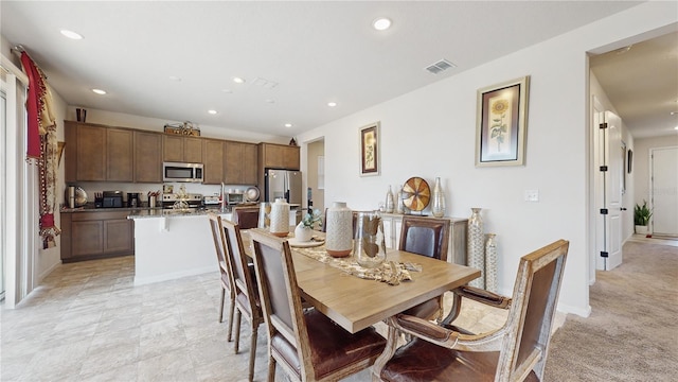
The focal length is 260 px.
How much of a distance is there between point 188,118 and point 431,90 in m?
4.61

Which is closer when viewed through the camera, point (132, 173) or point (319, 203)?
point (132, 173)

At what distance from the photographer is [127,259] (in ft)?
14.5

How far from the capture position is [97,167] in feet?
14.8

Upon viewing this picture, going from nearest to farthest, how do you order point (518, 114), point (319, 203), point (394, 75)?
1. point (518, 114)
2. point (394, 75)
3. point (319, 203)

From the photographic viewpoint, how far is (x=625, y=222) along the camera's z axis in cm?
552

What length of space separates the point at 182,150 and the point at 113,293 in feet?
10.2

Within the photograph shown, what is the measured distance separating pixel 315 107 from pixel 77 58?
2969 mm

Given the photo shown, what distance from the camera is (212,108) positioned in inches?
181

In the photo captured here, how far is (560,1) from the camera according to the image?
1.99 meters

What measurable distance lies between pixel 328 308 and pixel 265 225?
1.63m

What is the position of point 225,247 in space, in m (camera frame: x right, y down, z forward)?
(-0.81, 0.40, 1.85)

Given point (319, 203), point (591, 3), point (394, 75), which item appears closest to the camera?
point (591, 3)

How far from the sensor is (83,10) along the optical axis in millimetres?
2080

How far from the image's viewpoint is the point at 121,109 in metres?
4.73

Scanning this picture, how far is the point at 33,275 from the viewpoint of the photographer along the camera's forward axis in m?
2.91

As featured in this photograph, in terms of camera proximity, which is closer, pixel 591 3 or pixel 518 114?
pixel 591 3

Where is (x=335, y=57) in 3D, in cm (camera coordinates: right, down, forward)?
(-4, -145, 284)

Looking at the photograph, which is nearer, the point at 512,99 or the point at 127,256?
the point at 512,99

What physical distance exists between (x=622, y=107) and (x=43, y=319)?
827 centimetres

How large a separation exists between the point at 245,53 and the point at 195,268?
2.85 m

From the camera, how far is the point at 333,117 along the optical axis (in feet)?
16.8

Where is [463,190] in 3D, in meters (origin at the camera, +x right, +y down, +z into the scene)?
(1.53, -0.01, 3.21)
